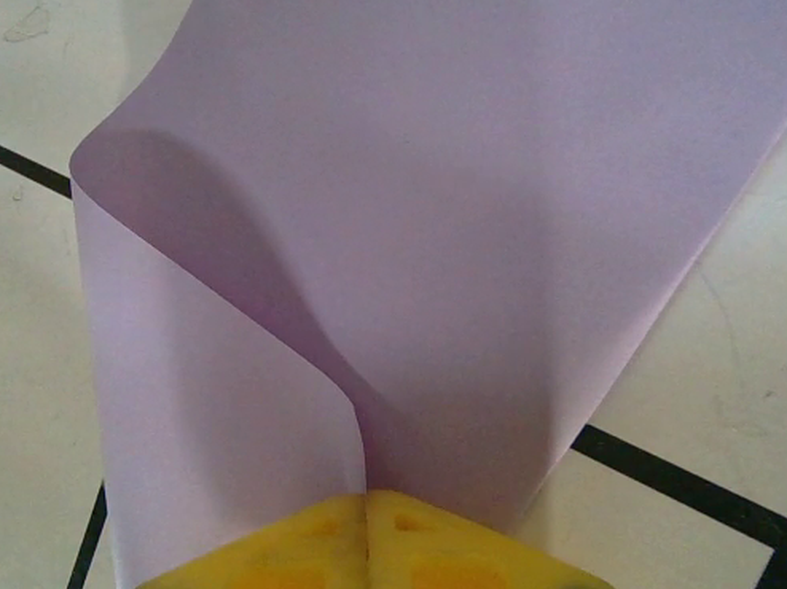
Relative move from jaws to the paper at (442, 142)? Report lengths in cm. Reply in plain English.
That's 1.1 cm right, 5.1 cm up and 2.6 cm forward.
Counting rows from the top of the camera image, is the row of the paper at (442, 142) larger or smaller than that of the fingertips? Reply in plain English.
The row number is smaller for the paper at (442, 142).
